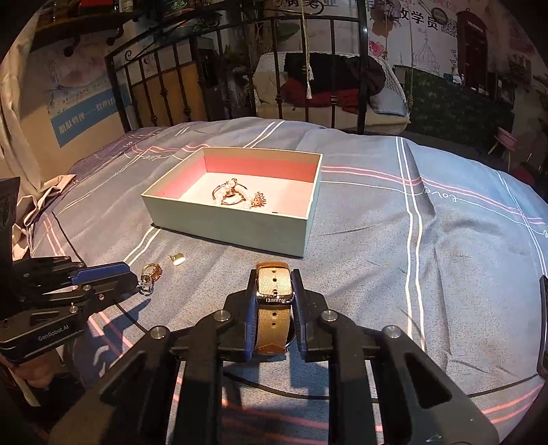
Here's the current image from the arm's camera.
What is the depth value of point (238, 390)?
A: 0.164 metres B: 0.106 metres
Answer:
B
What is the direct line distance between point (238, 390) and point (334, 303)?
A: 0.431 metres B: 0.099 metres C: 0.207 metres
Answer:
B
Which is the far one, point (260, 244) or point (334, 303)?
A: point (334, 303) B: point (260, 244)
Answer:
B
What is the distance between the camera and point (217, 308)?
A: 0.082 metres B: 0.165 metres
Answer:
B
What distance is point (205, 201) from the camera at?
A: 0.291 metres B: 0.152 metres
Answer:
A
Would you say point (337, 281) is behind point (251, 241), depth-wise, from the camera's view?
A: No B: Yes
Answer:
A
